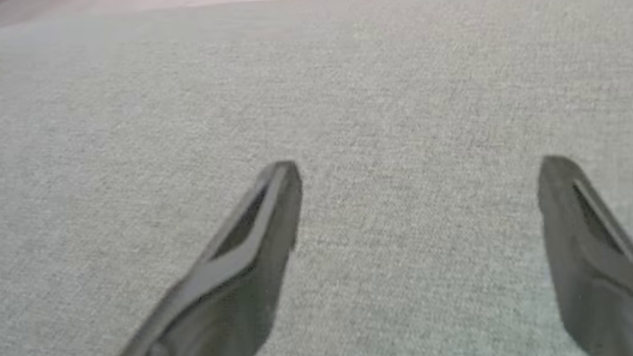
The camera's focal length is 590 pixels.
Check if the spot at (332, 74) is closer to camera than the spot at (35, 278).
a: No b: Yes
a: No
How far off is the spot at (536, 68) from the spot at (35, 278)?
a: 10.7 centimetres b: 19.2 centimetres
b: 19.2 centimetres
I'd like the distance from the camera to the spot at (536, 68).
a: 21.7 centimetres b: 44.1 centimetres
a: 21.7 centimetres
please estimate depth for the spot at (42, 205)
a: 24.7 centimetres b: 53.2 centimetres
a: 24.7 centimetres
